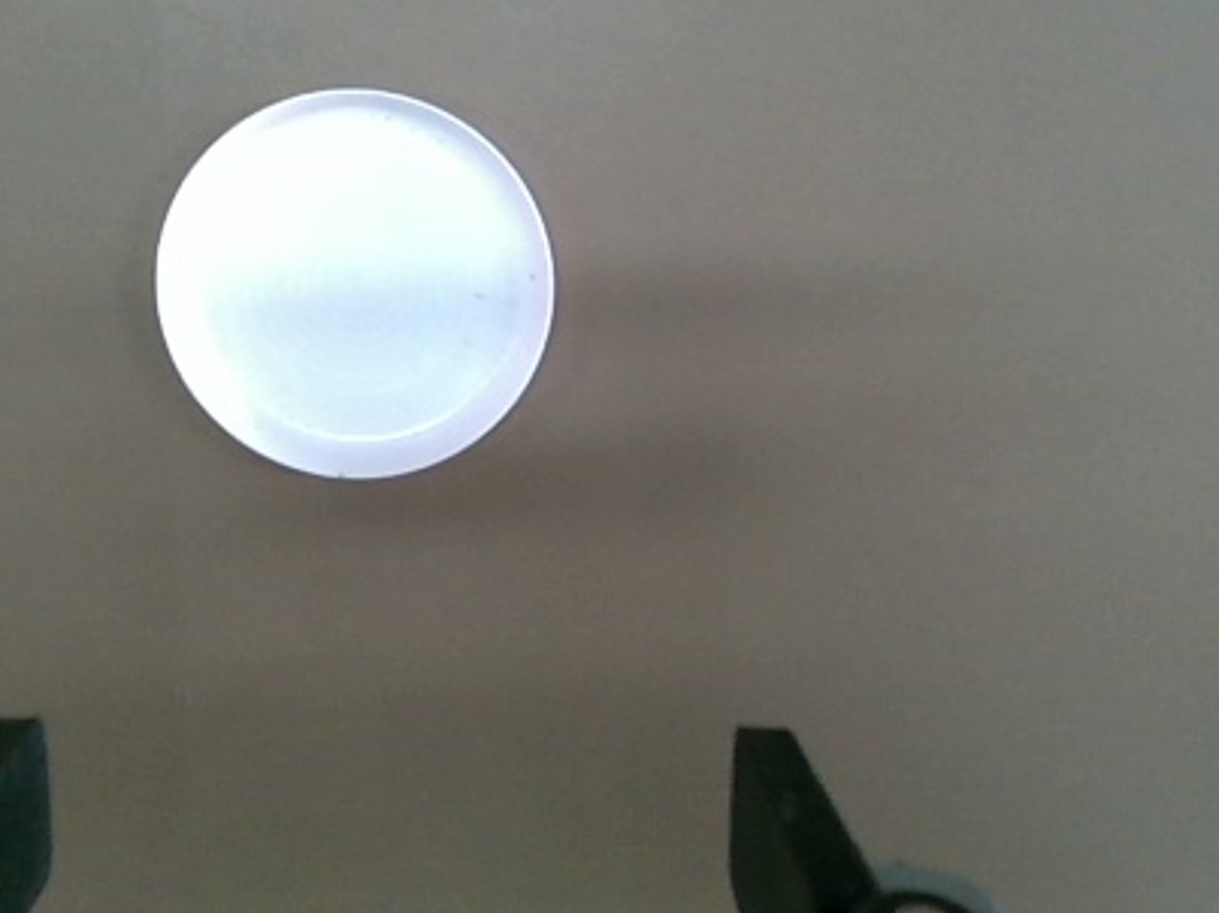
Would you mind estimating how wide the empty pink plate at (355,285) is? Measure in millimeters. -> approximately 187 millimeters
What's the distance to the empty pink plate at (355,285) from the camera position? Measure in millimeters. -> approximately 563 millimeters
